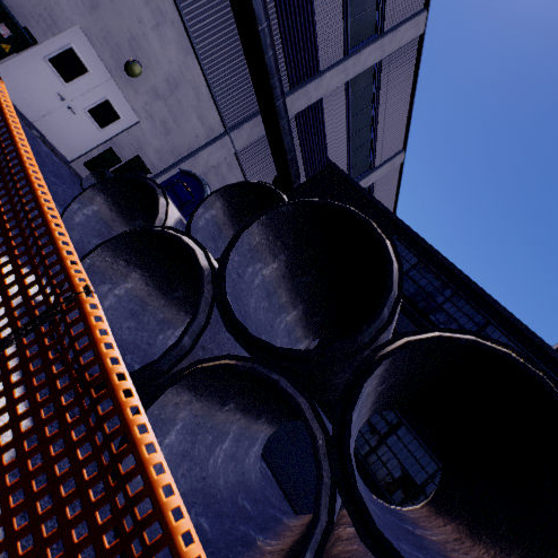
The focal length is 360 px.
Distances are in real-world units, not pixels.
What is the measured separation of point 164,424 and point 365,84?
16630mm

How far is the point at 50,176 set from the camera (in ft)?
27.3

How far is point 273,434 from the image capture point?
1007 cm

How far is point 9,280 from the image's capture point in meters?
4.08

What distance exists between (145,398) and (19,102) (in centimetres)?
956

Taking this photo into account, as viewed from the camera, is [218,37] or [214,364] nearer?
[214,364]

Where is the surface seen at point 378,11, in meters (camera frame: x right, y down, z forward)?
(3.86, -10.36, 13.28)

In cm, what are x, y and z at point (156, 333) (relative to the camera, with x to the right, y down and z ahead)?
(-214, 93, 642)

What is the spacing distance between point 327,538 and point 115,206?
6318 mm

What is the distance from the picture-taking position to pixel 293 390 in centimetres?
345

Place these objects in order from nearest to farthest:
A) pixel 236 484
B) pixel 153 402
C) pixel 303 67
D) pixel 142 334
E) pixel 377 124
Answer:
pixel 153 402 < pixel 142 334 < pixel 236 484 < pixel 303 67 < pixel 377 124

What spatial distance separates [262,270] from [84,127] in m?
8.85

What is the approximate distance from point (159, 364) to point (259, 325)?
1.93 m

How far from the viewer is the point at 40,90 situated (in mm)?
9194

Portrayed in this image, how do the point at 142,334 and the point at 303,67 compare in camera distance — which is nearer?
the point at 142,334

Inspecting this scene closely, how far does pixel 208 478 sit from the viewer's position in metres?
5.30

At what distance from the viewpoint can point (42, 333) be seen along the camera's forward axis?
2.13m

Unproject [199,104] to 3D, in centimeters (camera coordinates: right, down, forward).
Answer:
(-269, -593, 1187)

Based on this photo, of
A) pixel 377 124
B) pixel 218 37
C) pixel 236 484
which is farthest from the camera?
pixel 377 124

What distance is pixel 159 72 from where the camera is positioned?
410 inches

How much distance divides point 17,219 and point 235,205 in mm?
4797

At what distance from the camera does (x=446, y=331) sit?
345 cm

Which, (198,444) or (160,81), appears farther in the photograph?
(160,81)
